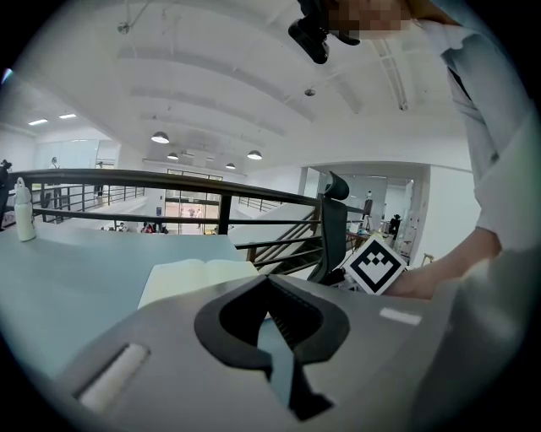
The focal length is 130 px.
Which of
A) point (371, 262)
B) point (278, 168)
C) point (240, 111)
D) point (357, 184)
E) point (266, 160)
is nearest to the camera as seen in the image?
point (371, 262)

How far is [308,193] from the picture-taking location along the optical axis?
17.290ft

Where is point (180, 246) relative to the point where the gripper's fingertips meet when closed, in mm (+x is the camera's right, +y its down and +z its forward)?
(-327, 72, 308)

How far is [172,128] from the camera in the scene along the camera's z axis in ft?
12.953

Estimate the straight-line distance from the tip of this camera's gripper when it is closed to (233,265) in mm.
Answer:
293

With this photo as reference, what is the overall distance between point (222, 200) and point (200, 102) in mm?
4352

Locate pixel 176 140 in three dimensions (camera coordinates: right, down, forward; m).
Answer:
(-4.085, -3.336, 4.653)

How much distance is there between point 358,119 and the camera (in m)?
2.425

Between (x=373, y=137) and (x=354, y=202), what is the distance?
8.337 ft

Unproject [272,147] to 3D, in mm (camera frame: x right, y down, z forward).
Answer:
(303, -3089, 5550)

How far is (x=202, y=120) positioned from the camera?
3.844 m

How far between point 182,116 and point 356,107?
550.5 cm

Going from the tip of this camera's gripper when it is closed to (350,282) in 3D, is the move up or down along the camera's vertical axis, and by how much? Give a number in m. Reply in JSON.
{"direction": "down", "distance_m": 0.046}

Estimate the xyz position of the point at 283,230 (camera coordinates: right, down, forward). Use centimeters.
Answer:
(42.2, 42.0, 304.9)

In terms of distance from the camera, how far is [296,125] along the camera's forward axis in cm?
398.1

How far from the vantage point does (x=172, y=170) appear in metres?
5.411

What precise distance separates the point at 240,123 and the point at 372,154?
14.221 feet

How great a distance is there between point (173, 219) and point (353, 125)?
4142 millimetres

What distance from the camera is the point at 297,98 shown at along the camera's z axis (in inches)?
105.96

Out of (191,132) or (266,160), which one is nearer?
(191,132)

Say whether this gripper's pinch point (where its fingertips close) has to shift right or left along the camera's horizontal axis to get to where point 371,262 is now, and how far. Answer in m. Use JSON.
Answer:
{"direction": "right", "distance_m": 0.135}

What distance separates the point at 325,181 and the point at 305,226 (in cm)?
268.4

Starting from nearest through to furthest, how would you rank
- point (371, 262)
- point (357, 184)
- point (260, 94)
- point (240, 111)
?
point (371, 262)
point (260, 94)
point (240, 111)
point (357, 184)

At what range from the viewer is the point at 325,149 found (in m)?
3.375

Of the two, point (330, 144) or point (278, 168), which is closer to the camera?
point (330, 144)

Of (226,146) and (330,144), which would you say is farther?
(226,146)

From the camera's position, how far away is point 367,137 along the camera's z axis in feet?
7.665
